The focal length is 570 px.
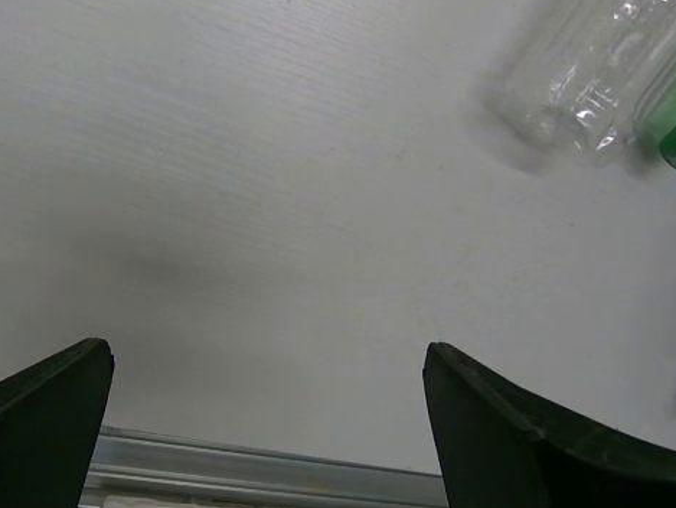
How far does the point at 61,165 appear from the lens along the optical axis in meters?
0.262

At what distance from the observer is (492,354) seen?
14.89 inches

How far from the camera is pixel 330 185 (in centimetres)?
30.5

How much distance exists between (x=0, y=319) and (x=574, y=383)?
371 mm

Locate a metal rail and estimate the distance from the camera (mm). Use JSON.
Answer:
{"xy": [267, 465], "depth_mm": 361}

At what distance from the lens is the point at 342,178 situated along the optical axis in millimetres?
306

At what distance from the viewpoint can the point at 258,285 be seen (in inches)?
12.34

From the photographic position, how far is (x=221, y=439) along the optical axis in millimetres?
343

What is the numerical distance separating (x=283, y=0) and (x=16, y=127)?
13.7 centimetres

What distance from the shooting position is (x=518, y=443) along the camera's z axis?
0.089 meters

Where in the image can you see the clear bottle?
(613, 46)

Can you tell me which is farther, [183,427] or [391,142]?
[183,427]

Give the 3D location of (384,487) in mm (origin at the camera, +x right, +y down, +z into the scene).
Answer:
(33, 165, 396)

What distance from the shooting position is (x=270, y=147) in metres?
0.289

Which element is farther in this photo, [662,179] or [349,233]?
[662,179]

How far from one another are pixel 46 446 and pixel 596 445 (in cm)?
9.8

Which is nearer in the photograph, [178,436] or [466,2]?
[466,2]

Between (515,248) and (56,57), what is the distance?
0.269 m

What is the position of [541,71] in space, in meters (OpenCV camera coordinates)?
(0.107, -0.096, 0.317)
